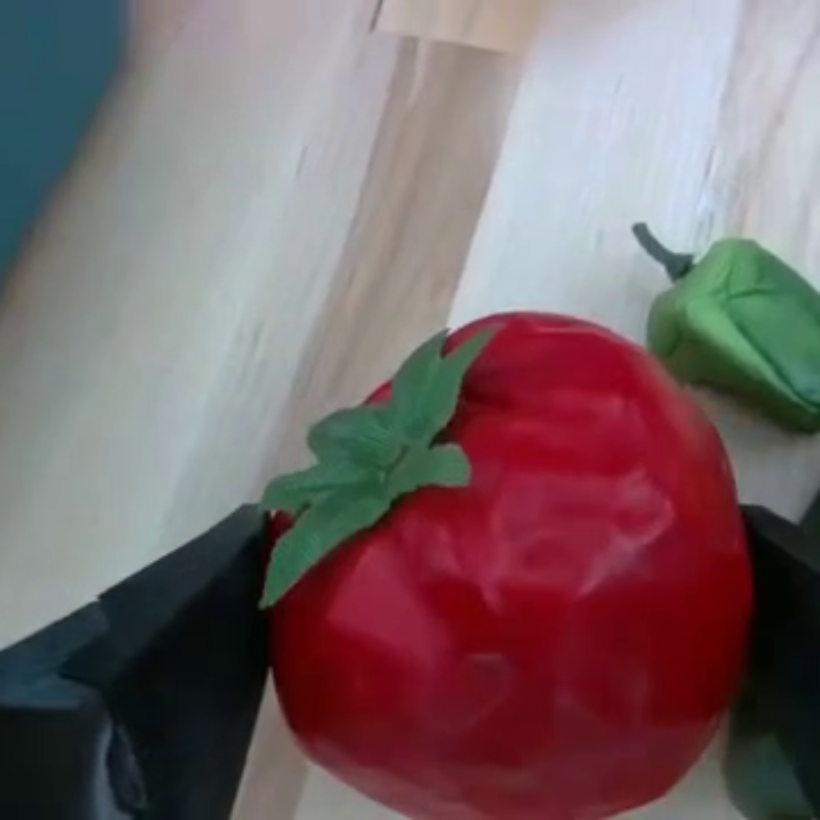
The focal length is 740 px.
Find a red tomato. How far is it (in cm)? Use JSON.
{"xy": [511, 568], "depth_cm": 7.8}
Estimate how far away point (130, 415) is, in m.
0.15
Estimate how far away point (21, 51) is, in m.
0.14
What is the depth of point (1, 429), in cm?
15.7
